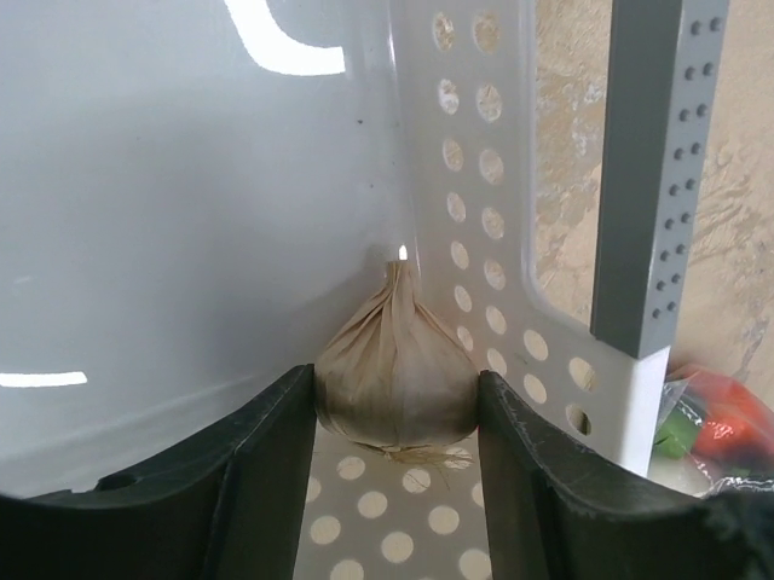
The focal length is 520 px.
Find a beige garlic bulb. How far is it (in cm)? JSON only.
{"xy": [393, 361], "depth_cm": 12.9}
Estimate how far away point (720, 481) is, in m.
0.261
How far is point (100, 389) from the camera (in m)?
0.136
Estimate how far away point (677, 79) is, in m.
0.079
